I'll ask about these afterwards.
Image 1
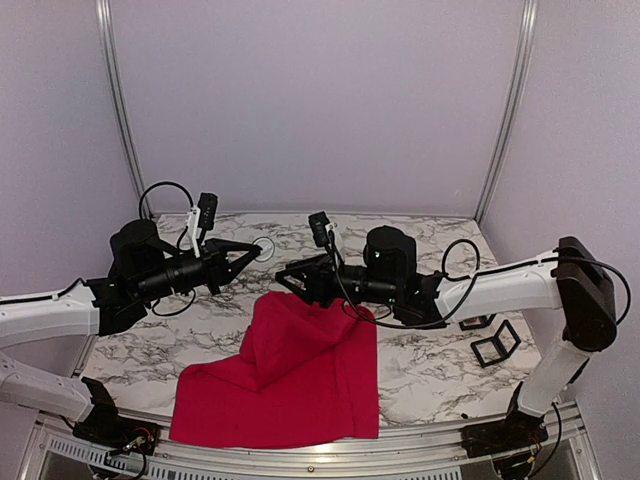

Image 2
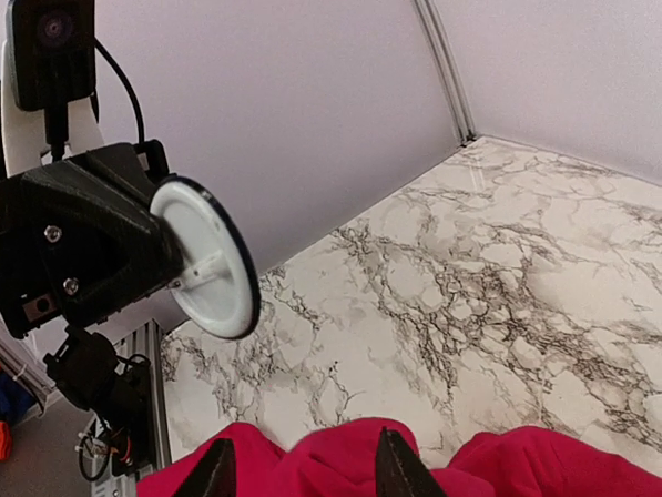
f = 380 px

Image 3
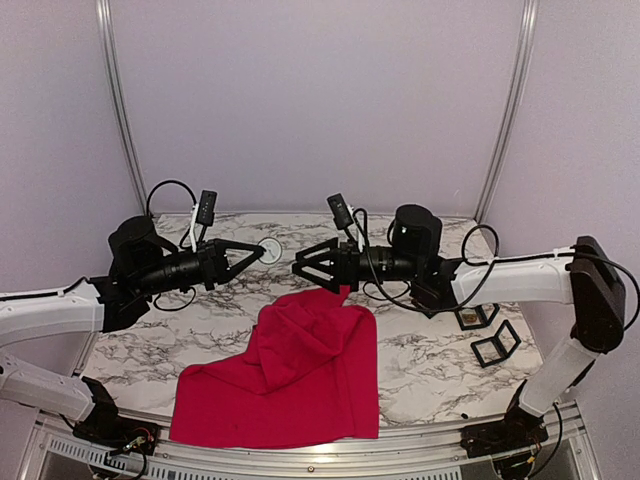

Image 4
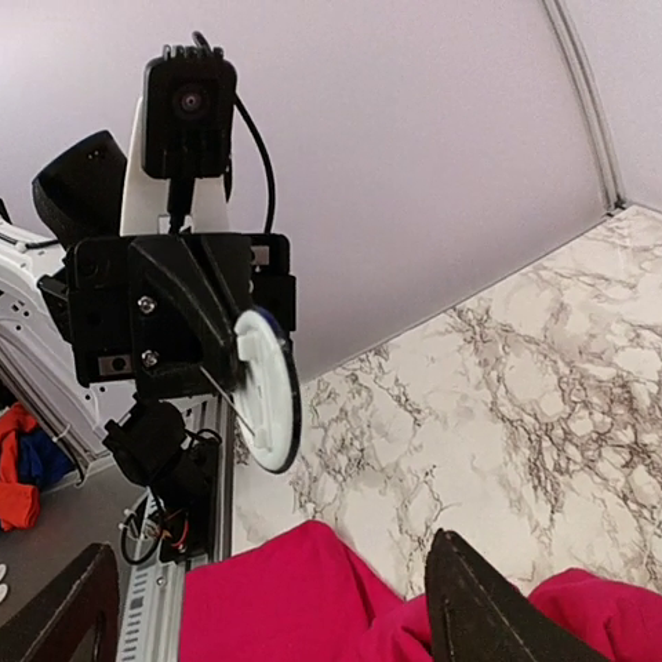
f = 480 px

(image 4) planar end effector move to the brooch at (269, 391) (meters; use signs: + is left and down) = -0.001, -0.025
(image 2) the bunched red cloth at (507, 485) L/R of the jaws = right
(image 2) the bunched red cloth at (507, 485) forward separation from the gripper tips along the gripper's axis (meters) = 0.044
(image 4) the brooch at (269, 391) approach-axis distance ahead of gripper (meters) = 0.033
